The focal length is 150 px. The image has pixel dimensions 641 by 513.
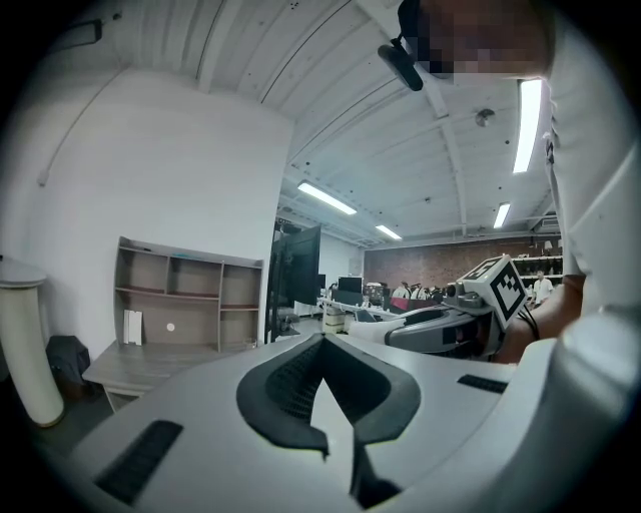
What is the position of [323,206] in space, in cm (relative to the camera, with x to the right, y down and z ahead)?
(7.7, -115.9, 337.9)

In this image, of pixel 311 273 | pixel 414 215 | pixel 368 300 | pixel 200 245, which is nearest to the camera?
pixel 200 245

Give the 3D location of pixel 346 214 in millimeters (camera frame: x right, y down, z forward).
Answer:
(668, -1065, 3698)

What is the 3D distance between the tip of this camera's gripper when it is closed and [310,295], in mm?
1228

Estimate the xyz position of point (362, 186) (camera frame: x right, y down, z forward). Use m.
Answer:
(0.771, -1.275, 2.535)

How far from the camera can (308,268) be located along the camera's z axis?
53.36 inches

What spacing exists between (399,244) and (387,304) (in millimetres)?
3437

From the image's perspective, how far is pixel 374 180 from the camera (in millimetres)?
2318

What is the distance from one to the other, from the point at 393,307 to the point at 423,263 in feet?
10.36

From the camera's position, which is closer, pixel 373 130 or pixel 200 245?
pixel 200 245

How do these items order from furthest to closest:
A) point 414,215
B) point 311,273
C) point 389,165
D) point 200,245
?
point 414,215, point 389,165, point 311,273, point 200,245

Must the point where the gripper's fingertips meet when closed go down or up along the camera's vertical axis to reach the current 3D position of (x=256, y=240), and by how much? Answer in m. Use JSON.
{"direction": "up", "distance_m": 0.174}

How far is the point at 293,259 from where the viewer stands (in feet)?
5.10

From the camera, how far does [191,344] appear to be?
72.0 centimetres

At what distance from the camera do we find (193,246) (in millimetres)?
797

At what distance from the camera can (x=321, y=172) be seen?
2.27 metres

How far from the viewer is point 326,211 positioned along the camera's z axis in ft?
11.61

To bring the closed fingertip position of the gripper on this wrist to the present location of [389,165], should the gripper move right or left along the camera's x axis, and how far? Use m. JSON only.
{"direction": "right", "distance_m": 1.020}

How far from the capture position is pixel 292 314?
4.12 metres

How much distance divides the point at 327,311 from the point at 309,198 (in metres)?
2.54

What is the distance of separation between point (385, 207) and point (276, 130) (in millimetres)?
2755

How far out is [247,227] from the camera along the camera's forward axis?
1.04 meters

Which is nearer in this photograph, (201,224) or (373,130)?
(201,224)

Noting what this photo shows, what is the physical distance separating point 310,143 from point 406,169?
1451 mm

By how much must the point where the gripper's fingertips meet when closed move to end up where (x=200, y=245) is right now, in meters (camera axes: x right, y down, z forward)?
(-0.779, -0.124, 0.717)

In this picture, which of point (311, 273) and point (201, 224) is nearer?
point (201, 224)

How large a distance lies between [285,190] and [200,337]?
272.8cm
